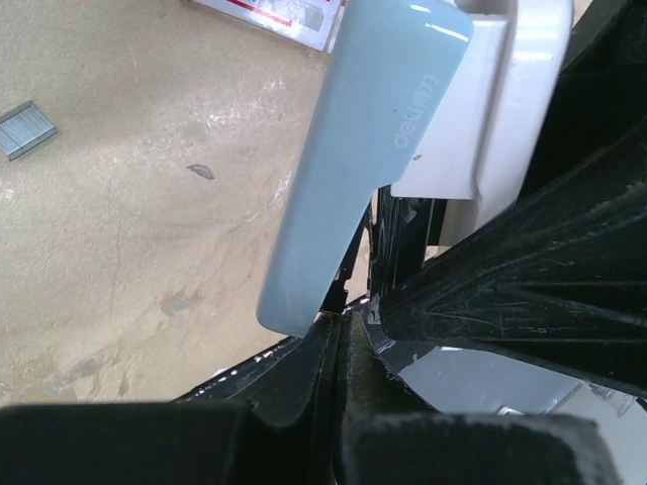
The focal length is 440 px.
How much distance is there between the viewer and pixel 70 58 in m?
0.18

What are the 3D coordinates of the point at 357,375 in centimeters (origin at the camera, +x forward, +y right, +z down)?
(8.7, 0.7, 2.7)

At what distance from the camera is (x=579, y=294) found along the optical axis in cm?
8.5

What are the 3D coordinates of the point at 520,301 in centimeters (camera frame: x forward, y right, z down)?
(9.3, 4.4, 1.3)

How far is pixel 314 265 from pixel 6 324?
0.18 meters

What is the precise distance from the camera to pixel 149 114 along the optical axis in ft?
0.66

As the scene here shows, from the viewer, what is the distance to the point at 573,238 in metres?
0.07

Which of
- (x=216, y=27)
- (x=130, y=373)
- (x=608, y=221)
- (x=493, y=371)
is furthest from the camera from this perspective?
(x=493, y=371)

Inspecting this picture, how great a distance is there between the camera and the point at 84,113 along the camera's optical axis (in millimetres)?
189

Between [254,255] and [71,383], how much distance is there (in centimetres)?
11.7

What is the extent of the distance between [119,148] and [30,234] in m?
0.05

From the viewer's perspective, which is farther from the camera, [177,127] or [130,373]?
[130,373]

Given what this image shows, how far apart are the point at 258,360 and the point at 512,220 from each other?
0.26 metres

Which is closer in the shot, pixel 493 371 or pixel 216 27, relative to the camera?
pixel 216 27

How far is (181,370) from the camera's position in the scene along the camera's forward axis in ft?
0.91

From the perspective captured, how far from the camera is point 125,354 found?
25.2 cm

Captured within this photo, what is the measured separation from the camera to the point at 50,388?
0.776 ft

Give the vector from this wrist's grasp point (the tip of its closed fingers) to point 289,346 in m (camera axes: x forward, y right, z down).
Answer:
(0.168, -0.030, 0.049)

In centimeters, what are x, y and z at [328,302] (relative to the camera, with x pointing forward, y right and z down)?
(11.9, 0.2, 1.6)

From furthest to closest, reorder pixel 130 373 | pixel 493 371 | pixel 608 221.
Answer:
pixel 493 371, pixel 130 373, pixel 608 221

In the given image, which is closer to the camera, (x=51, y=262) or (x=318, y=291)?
(x=318, y=291)

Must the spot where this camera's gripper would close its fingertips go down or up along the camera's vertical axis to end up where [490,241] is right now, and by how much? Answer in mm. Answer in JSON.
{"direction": "up", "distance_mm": 26}

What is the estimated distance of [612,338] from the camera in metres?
0.09

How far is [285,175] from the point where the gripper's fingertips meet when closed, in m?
0.13

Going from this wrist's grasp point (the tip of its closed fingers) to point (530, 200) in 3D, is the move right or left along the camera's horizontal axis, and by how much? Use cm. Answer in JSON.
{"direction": "right", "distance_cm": 3.4}

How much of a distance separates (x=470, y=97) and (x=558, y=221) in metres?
0.03
